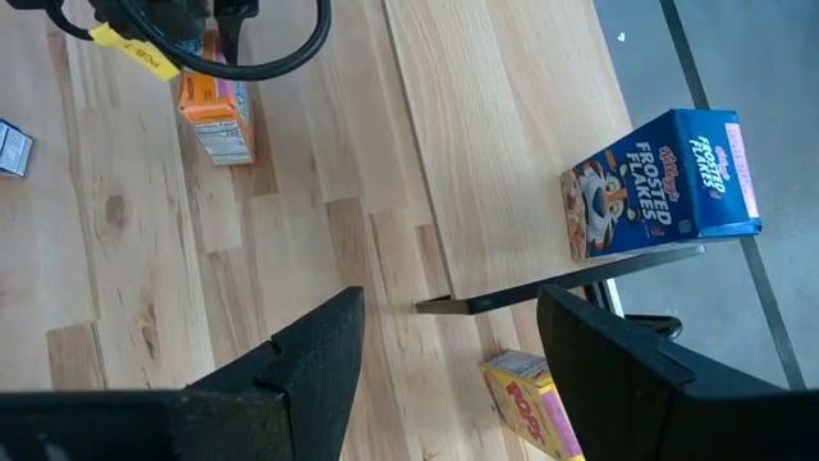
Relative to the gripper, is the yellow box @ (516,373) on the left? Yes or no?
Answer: No.
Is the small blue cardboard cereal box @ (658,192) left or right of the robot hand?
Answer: Measured against the claw, the small blue cardboard cereal box @ (658,192) lies right.
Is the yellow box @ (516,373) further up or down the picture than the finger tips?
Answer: The yellow box @ (516,373) is further down in the picture.
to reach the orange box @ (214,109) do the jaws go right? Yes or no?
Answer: No.
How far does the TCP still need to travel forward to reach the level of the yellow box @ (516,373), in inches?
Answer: Along the tool axis, the yellow box @ (516,373) sits beyond the tool tip by 8.2 in.
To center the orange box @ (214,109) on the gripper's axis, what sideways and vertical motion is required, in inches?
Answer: Aligning the claw with the orange box @ (214,109) in the tool frame takes 6.7 in to the left and 1.2 in up.
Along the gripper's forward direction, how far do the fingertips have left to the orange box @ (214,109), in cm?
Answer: The approach-axis offset between the TCP and the orange box @ (214,109) is 23.8 cm.
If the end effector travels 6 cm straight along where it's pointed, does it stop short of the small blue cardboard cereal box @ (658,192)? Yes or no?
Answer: Yes.
